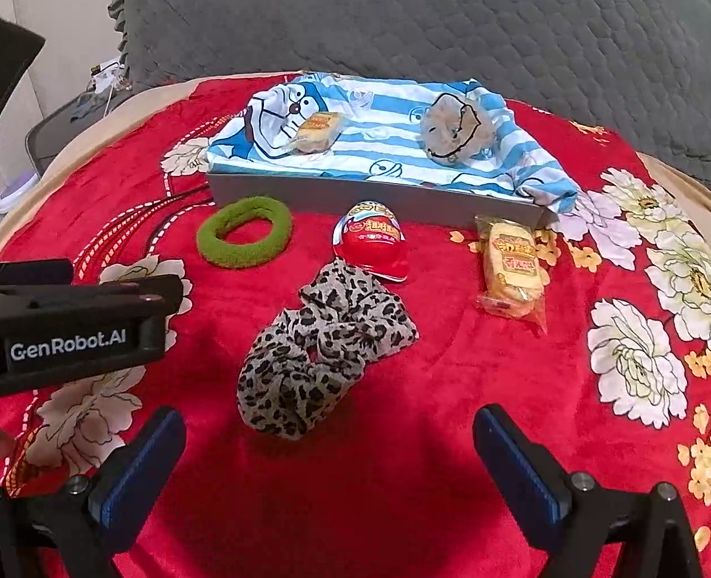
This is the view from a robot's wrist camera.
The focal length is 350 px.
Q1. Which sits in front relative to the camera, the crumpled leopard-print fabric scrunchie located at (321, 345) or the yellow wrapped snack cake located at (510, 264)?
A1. The crumpled leopard-print fabric scrunchie

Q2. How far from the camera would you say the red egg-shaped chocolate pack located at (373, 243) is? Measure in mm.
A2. ~237 mm

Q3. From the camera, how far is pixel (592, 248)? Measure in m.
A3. ~0.261 m

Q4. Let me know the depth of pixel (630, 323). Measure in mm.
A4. ~214 mm

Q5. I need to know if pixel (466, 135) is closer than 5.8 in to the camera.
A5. No

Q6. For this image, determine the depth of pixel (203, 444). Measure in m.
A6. ~0.165 m

